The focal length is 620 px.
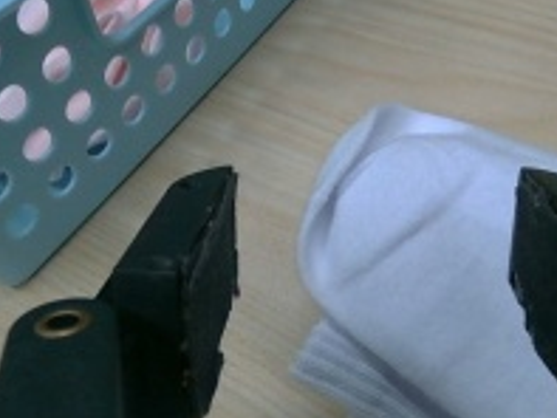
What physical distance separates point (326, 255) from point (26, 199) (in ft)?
0.265

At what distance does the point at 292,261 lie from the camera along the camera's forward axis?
17.6 cm

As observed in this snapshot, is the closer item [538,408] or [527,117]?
[538,408]

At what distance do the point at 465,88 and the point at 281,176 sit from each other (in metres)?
0.071

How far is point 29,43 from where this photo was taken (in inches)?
5.61

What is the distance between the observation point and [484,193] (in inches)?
5.90

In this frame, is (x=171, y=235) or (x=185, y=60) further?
(x=185, y=60)

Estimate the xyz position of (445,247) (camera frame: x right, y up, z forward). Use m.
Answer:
(0.040, -0.009, 0.145)

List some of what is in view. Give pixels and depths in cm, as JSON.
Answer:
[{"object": "folded white sock", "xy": [459, 261], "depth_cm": 14.3}]

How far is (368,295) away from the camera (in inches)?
5.58

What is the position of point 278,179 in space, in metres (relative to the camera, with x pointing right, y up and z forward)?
(0.000, 0.009, 0.194)

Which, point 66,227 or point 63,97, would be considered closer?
point 63,97

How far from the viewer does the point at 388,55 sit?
0.219 meters

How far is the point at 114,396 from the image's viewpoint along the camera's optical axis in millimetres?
59

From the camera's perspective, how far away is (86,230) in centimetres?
19.2

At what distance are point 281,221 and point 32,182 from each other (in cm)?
6.9

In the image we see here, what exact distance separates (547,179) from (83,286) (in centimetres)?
13.4

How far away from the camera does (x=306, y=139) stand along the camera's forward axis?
202 millimetres
